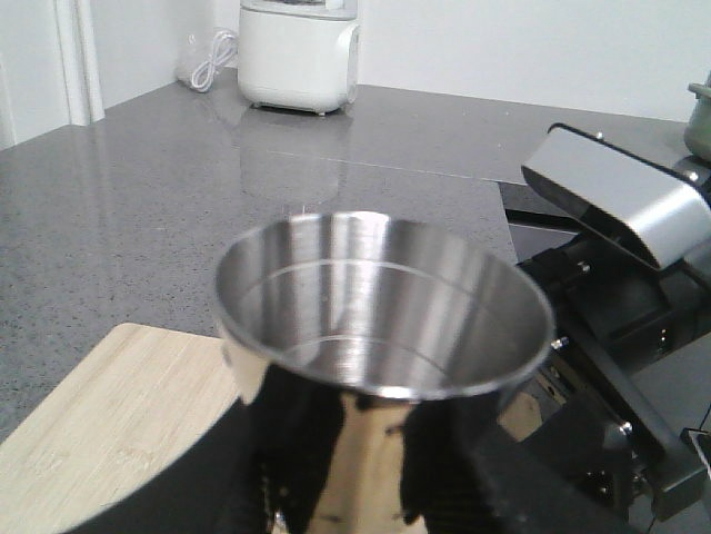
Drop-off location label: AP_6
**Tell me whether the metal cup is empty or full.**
The metal cup is empty.

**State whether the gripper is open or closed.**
Closed around a metal cup

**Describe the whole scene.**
A dark robotic gripper holds a shiny metal cup in the foreground, above a light wooden board. Behind it is a speckled grey countertop with a white appliance and a bundled white cord near a white wall. Part of a greenish pot shows at the right edge.

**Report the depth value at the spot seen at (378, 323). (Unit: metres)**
0.118 m.

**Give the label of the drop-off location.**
AP_6

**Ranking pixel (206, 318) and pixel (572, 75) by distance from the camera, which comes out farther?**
That's pixel (572, 75).

